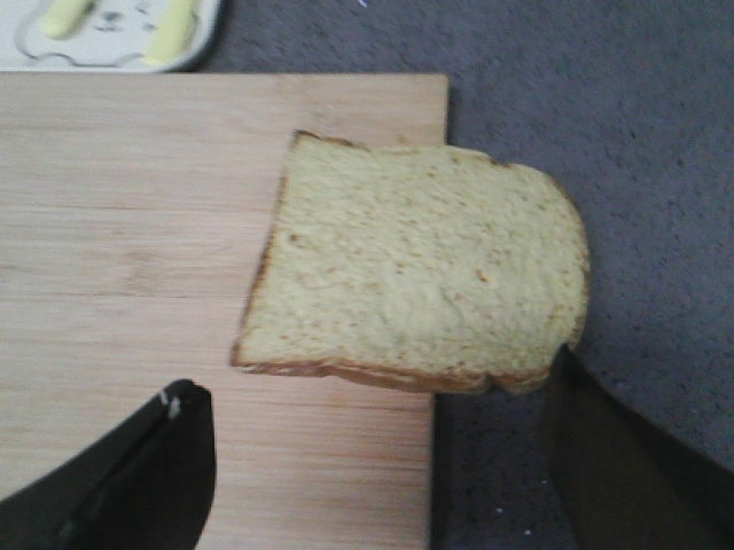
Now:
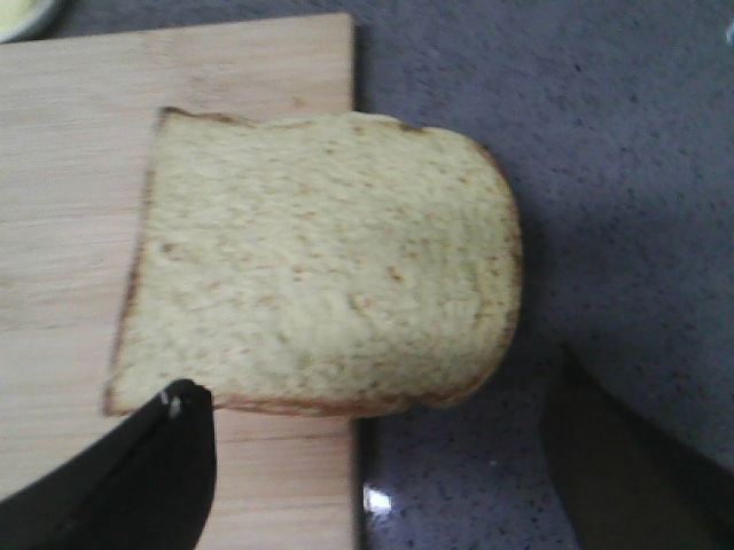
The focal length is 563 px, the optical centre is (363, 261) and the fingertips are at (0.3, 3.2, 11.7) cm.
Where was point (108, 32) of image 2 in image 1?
[247, 73]
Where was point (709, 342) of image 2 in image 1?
out of view
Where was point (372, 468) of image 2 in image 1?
[443, 449]
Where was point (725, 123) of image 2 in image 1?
out of view
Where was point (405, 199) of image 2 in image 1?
[492, 217]
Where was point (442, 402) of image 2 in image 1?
[517, 385]
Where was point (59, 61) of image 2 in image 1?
[205, 90]
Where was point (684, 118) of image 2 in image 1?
[723, 182]
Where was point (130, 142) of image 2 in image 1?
[260, 158]
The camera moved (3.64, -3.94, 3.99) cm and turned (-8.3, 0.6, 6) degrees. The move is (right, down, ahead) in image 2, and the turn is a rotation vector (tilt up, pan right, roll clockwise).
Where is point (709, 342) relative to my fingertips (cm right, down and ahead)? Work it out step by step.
In image 1: out of view, so can't triangulate
Estimated depth ≈ 22.3 cm
Right of the camera ≈ 13.5 cm
Down from the camera ≈ 3.1 cm
From the fingertips = (right, down, depth) - fingertips = (13.5, 3.1, 22.3) - (0.3, 3.2, 11.7) = (13.2, -0.1, 10.6) cm
Between the fingers? no
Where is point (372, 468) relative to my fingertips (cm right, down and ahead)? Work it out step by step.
In image 1: (443, 449)
Lens distortion: small
With the camera's turn undone = (443, 449) rotated by (8.3, -0.6, -6) degrees = (449, 353)
Shift in y = 353 - 468 = -115 px
Pixels from centre = 353 - 261 = 92 px
Depth = (focal length · move down - pixels from centre · move ahead) / shift = (563 · (-3.94) - 92 · 3.99) / (-115) = (-2218.22 - 367.08) / (-115) = -2585.3 / (-115) = 22.5 cm
Right of the camera = (x - centre x) · depth / focal length = (372 - 363) · 22.5 / 563 = 0.4 cm
Down from the camera = (y - centre y) · depth / focal length = (468 - 261) · 22.5 / 563 = 8.3 cm
From the fingertips = (right, down, depth) - fingertips = (0.4, 8.3, 22.5) - (0.3, 3.2, 11.7) = (0.1, 5.1, 10.8) cm
Between the fingers? no
